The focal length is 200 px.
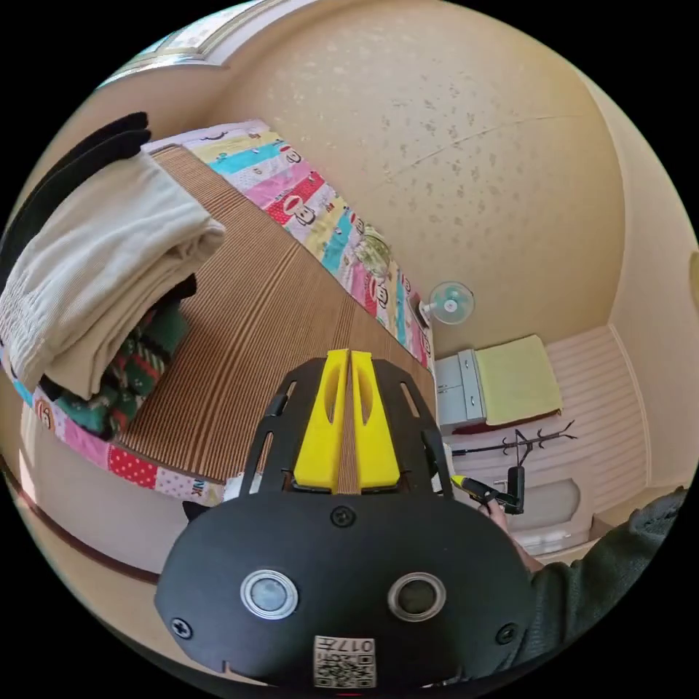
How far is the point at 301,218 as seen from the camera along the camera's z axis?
32.30 inches

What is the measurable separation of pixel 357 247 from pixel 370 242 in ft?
0.503

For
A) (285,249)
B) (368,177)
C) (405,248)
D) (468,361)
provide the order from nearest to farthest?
1. (285,249)
2. (368,177)
3. (405,248)
4. (468,361)

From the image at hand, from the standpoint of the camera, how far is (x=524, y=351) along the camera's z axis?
6.591 feet

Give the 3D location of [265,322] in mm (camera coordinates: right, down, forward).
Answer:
(-253, -96, 557)

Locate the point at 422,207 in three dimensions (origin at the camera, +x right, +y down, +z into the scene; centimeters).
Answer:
(52.1, -109.7, 122.7)

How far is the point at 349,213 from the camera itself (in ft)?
4.036

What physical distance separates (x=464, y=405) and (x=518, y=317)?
1216 millimetres

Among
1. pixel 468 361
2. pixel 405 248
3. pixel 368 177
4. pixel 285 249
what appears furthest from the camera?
pixel 468 361

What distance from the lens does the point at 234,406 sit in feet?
1.404

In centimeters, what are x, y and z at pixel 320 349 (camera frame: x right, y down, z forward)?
(-11.3, -2.1, 70.3)

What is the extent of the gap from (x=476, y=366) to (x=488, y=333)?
437 millimetres

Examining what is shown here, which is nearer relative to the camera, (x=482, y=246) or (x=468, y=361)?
(x=482, y=246)

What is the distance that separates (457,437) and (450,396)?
0.542 meters

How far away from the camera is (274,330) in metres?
0.576

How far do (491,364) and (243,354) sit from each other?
2681mm

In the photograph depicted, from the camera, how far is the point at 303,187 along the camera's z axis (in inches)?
35.43

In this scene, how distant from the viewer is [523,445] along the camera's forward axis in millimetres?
1698

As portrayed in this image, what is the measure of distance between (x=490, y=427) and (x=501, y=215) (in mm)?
2172

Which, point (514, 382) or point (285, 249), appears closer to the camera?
point (285, 249)

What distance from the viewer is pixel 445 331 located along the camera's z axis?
2259 millimetres

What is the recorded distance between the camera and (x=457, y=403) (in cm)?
217.0

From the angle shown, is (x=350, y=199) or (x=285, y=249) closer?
(x=285, y=249)
